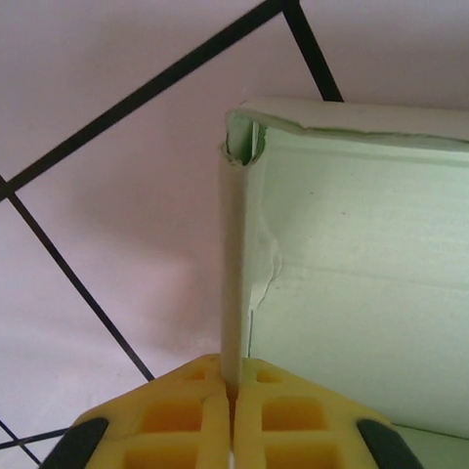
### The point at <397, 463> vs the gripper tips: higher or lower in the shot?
Lower.

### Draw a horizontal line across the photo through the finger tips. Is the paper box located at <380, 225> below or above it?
Above.

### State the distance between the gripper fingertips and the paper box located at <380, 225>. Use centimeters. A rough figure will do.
Approximately 5 centimeters.

